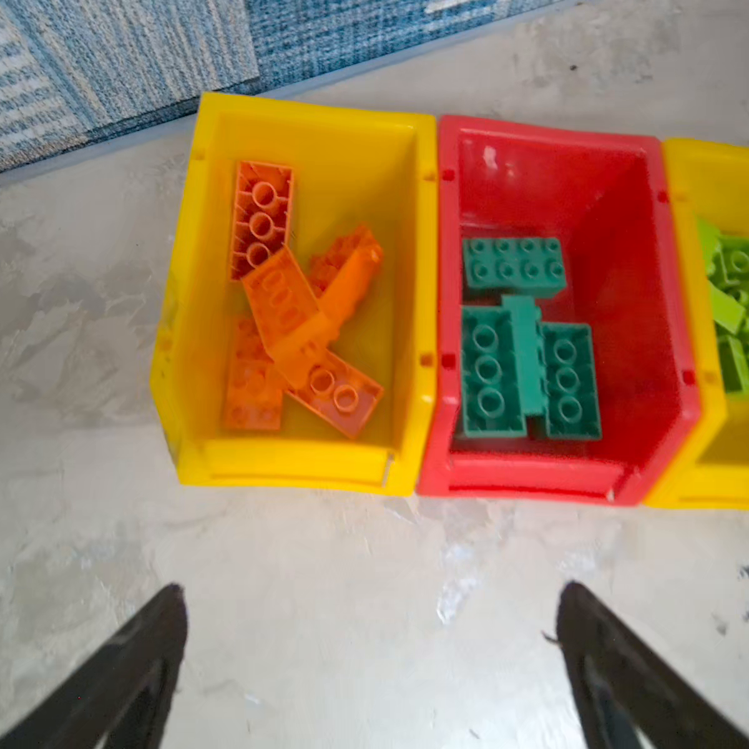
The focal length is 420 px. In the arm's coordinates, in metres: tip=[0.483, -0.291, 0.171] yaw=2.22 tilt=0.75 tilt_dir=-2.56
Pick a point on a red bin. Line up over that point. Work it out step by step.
Red bin: at (530, 180)
Going straight down, the gripper lands at: (351, 536)
Error right in the picture ≈ 0.102 m
Error up in the picture ≈ 0.184 m
Picture right, in the arm's axes = (cos(yaw), sin(yaw)) = (cos(2.22), sin(2.22)) = (-0.605, 0.797)
Picture up, in the arm's axes = (-sin(yaw), cos(yaw)) = (-0.797, -0.605)
Move = error right * picture right + error up * picture up = 0.102 * (-0.605, 0.797) + 0.184 * (-0.797, -0.605) = (-0.208, -0.030) m
Target = tip + move = (0.483, -0.291) + (-0.208, -0.030) = (0.275, -0.321) m
Distance to move = sqrt((-0.208)^2 + (-0.030)^2) = 0.210 m
Already lined up (within 0.02 m)? 0.210 >= 0.02, so no
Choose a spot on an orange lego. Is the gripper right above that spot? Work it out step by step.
Orange lego: at (339, 394)
Going straight down, the gripper lands at: (351, 536)
Error right in the picture ≈ -0.008 m
Error up in the picture ≈ 0.071 m
Picture right, in the arm's axes = (cos(yaw), sin(yaw)) = (cos(2.22), sin(2.22)) = (-0.605, 0.797)
Picture up, in the arm's axes = (-sin(yaw), cos(yaw)) = (-0.797, -0.605)
Move = error right * picture right + error up * picture up = -0.008 * (-0.605, 0.797) + 0.071 * (-0.797, -0.605) = (-0.052, -0.049) m
Target = tip + move = (0.483, -0.291) + (-0.052, -0.049) = (0.431, -0.340) m
Distance to move = sqrt((-0.052)^2 + (-0.049)^2) = 0.071 m
Lined up (within 0.02 m)? 0.071 >= 0.02, so no
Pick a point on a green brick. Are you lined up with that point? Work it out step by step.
Green brick: at (572, 414)
Going straight down, the gripper lands at: (351, 536)
Error right in the picture ≈ 0.127 m
Error up in the picture ≈ 0.062 m
Picture right, in the arm's axes = (cos(yaw), sin(yaw)) = (cos(2.22), sin(2.22)) = (-0.605, 0.797)
Picture up, in the arm's axes = (-sin(yaw), cos(yaw)) = (-0.797, -0.605)
Move = error right * picture right + error up * picture up = 0.127 * (-0.605, 0.797) + 0.062 * (-0.797, -0.605) = (-0.126, 0.064) m
Target = tip + move = (0.483, -0.291) + (-0.126, 0.064) = (0.357, -0.227) m
Distance to move = sqrt((-0.126)^2 + 0.064^2) = 0.141 m
Lined up (within 0.02 m)? 0.141 >= 0.02, so no
